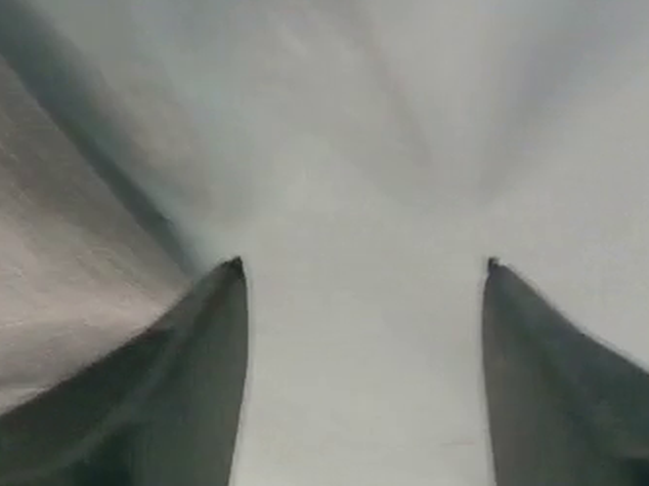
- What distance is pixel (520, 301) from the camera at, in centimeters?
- 12.3 centimetres
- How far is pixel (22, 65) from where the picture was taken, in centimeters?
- 13.3 centimetres
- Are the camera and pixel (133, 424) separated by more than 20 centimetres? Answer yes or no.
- no
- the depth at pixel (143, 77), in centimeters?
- 13.5 centimetres
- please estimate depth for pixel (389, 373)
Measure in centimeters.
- 20.2 centimetres
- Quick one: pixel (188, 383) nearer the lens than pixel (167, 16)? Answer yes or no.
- yes
